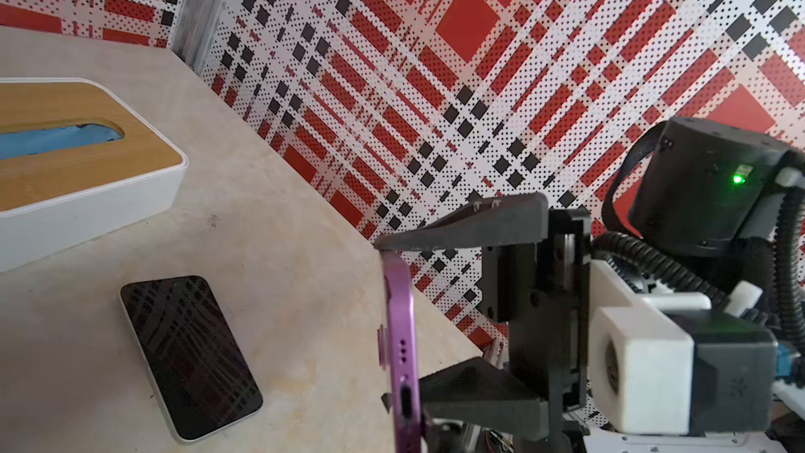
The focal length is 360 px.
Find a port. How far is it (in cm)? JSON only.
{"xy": [407, 397], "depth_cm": 10.1}
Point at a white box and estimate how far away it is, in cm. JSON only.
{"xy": [36, 217], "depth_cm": 26.9}
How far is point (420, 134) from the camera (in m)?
0.604
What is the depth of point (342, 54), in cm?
59.0
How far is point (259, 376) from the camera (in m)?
0.356
